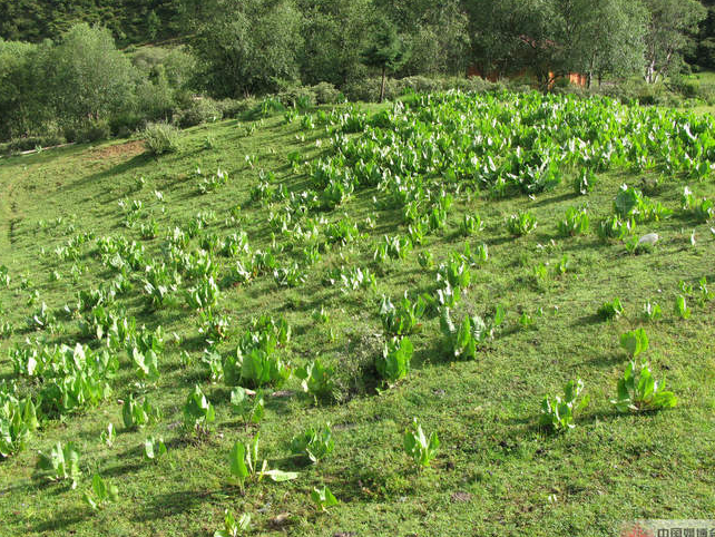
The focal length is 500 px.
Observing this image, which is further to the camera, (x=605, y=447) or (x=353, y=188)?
(x=353, y=188)

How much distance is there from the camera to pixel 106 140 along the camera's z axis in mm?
26957

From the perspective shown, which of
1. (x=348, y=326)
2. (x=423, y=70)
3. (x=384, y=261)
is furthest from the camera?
(x=423, y=70)

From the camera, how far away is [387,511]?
4346 millimetres

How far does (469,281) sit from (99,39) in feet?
196

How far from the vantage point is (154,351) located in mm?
7583

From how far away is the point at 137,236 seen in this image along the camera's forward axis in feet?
47.6

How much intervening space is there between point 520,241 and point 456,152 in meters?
4.92

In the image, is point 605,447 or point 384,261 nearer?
point 605,447

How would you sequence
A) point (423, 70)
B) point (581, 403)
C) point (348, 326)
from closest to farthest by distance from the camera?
1. point (581, 403)
2. point (348, 326)
3. point (423, 70)

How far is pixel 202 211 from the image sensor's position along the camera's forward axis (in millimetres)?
14908

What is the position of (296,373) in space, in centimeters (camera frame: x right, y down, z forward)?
(-74, 128, 606)

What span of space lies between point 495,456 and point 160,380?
480 cm

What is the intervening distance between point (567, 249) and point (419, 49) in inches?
1619

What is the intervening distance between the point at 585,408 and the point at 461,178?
28.4ft

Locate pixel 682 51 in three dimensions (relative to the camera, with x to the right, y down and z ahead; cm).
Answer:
(4305, -2873, 6545)

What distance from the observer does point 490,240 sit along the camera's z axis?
32.6 feet

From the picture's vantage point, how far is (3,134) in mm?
58854

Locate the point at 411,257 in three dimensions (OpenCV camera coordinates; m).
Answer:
(1.07, -0.21, 9.80)

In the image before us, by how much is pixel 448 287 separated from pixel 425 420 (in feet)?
7.91

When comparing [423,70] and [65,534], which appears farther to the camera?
[423,70]

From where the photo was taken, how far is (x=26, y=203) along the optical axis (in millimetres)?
20648

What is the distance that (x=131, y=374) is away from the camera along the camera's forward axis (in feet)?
24.6
